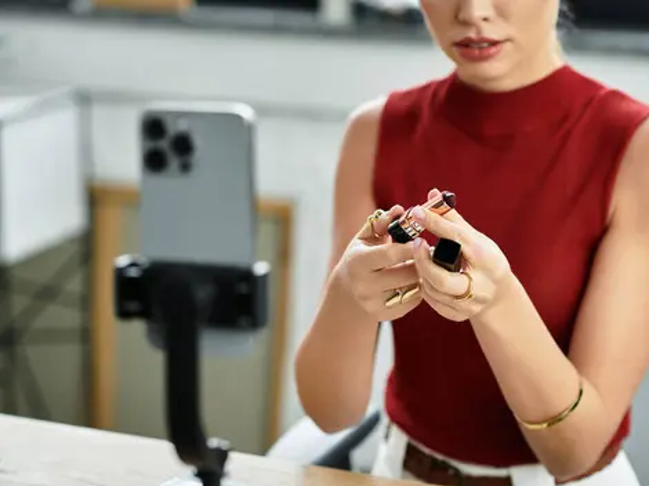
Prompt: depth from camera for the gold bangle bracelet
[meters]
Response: I'd say 2.01 metres.

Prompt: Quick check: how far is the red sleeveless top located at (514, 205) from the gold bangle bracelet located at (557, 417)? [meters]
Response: Approximately 0.27 metres.

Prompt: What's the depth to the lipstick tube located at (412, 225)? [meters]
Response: I'd estimate 1.78 metres.

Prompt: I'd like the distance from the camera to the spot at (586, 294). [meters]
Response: Depth: 2.11 metres.

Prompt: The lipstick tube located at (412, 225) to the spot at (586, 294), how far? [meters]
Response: That's roughly 0.39 metres.

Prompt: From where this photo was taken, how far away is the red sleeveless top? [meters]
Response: The red sleeveless top sits about 2.15 metres away.

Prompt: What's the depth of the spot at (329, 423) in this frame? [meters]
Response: Around 2.19 metres.

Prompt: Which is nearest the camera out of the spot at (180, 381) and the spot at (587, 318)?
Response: the spot at (180, 381)

